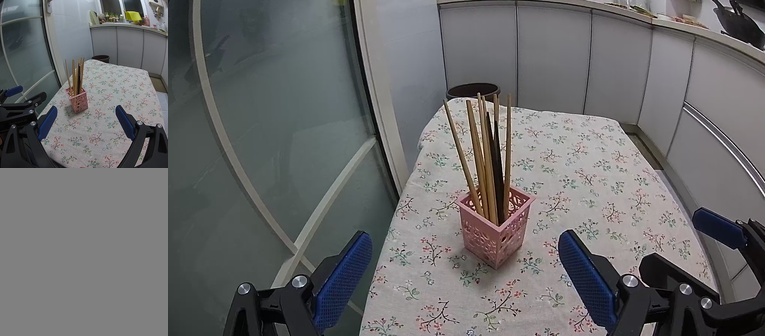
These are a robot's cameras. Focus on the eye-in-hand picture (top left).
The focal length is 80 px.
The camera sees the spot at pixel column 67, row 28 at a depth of 64.3 cm.
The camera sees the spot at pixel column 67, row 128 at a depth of 28.5 cm.
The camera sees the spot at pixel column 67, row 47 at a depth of 71.9 cm.
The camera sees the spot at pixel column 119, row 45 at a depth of 98.6 cm.
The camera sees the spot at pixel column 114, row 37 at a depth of 94.1 cm.
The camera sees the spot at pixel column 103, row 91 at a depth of 44.7 cm.
